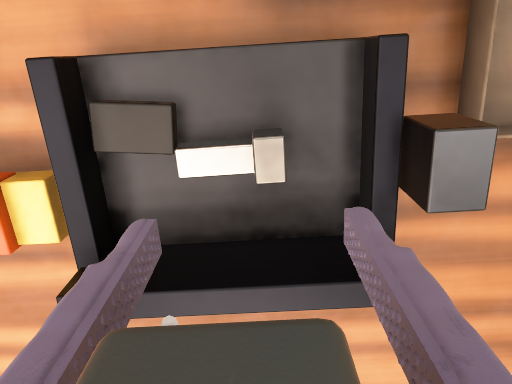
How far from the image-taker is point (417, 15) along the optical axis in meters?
0.282

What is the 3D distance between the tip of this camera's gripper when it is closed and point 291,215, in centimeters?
12.4

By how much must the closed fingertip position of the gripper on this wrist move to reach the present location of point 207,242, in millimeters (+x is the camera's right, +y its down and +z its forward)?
(-35, 22, 126)

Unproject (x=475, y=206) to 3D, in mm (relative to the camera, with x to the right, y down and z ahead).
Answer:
(127, 8, 221)

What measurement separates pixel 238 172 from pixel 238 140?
23mm

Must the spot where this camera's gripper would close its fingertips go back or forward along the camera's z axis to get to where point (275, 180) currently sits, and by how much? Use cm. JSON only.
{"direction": "forward", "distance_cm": 8.2}

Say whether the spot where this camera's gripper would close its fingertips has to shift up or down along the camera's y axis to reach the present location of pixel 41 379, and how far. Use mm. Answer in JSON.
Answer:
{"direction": "down", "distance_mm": 24}

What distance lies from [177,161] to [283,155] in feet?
0.230

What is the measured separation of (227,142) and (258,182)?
0.035 m

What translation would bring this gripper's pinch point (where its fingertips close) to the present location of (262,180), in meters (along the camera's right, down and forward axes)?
(0.006, -0.024, 0.082)

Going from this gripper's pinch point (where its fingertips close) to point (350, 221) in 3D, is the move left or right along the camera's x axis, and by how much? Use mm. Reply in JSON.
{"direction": "right", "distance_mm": 40}

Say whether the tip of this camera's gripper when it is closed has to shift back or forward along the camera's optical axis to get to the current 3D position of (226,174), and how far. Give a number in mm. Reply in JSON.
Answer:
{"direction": "forward", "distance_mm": 88}

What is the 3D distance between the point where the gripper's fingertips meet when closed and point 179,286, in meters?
0.095

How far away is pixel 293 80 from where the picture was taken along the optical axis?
25.5cm

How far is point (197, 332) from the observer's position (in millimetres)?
47

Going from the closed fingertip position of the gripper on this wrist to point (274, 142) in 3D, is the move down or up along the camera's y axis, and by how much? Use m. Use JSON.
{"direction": "up", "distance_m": 0.048}

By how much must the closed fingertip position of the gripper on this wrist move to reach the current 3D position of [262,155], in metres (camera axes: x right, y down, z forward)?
(0.006, -0.040, 0.076)

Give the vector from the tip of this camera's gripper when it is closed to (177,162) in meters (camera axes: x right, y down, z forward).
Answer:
(-0.050, -0.036, 0.085)

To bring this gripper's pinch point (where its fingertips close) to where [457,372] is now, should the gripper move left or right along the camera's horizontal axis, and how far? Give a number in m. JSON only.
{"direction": "right", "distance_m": 0.043}

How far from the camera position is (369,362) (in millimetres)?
393
